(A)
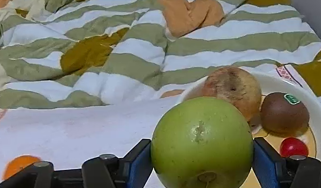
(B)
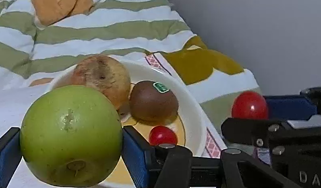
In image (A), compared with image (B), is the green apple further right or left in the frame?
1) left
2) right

2

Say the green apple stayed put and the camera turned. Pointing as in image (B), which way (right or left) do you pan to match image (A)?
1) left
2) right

1

